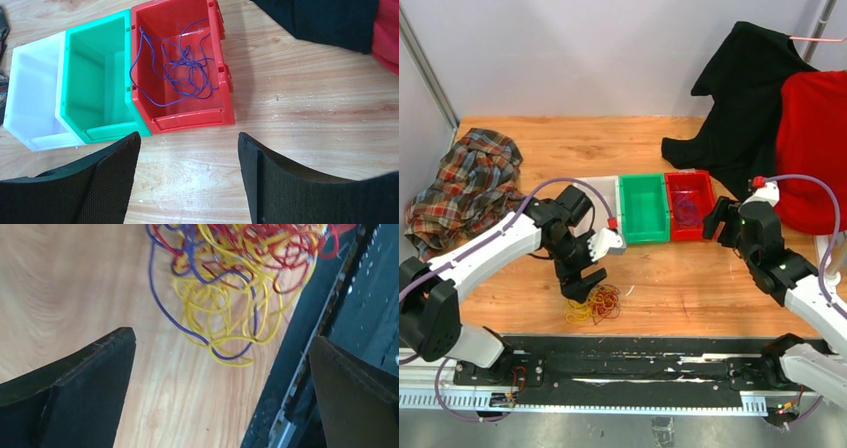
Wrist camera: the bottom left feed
### How far apart sideways are the gripper tips and the black rail at 388,261, and in what direction?
Options: right by 12.4 cm | left by 12.4 cm
right by 12.4 cm

### Give the along-axis distance from the fingertip plane to the black rail at 388,261.
Options: 3.3 cm | 5.9 cm | 10.7 cm
10.7 cm

